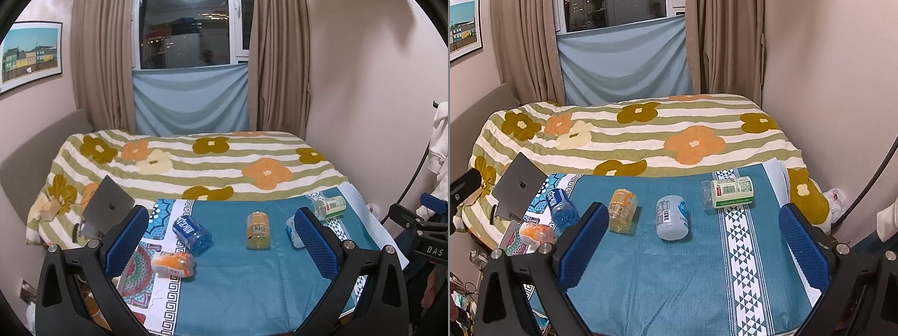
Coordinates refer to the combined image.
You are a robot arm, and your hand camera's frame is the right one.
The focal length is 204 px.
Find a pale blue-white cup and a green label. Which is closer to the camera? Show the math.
Pale blue-white cup: at (671, 216), depth: about 35.9 cm
Green label: at (729, 193), depth: about 41.0 cm
Compare the depths: 35.9 < 41.0
Closer: pale blue-white cup
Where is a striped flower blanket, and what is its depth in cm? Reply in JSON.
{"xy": [638, 133], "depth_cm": 103.6}
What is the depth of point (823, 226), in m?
0.540
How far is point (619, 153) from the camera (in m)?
0.916
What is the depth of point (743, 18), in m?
1.230
